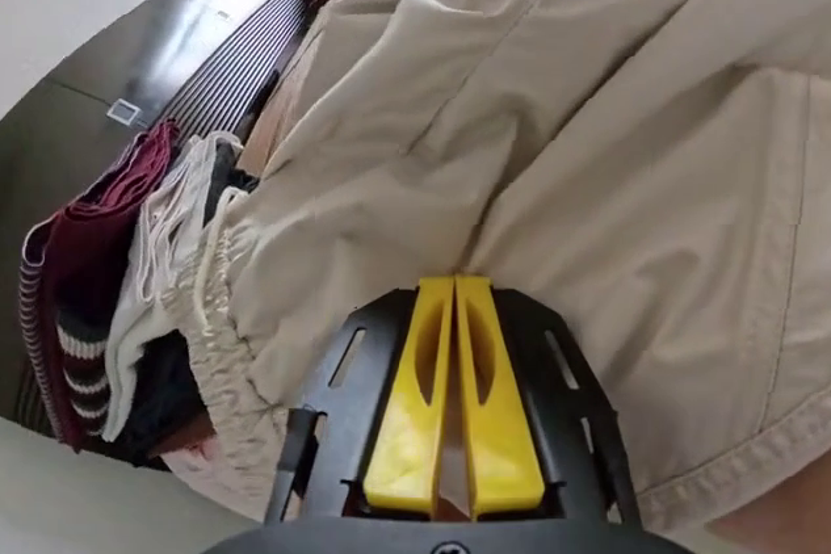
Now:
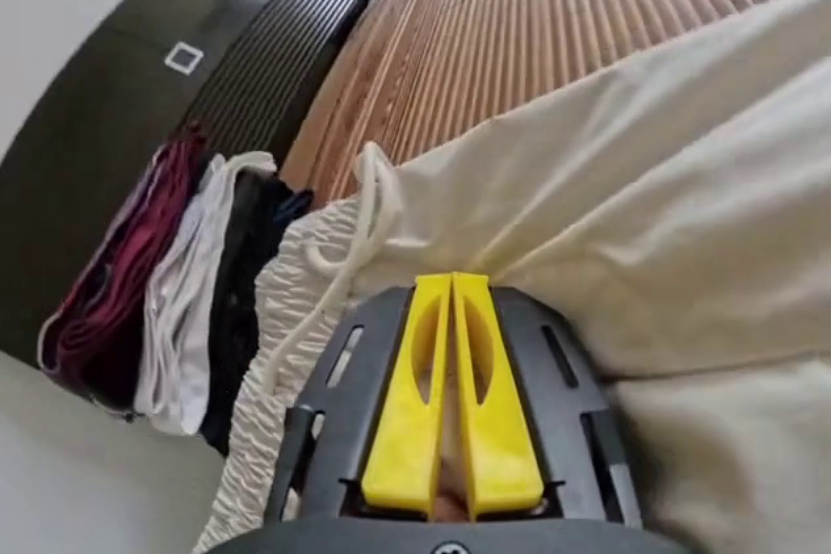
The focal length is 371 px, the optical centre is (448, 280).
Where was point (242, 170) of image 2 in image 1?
[219, 140]
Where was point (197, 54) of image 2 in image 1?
[135, 109]
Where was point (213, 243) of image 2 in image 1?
[200, 183]
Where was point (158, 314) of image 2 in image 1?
[151, 228]
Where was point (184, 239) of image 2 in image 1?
[172, 181]
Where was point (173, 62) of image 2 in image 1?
[114, 114]
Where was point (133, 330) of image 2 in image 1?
[127, 237]
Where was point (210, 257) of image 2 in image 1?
[198, 193]
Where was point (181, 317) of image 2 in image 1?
[172, 229]
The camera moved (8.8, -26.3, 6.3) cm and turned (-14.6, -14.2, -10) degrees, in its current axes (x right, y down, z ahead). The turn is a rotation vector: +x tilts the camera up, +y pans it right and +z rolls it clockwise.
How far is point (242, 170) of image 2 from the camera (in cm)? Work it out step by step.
Same point in image 1: (219, 140)
Lens distortion: too large to triangulate
Depth ≈ 44.7 cm
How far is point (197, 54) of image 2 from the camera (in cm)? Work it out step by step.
Same point in image 1: (135, 109)
Lens distortion: too large to triangulate
Depth ≈ 87.5 cm
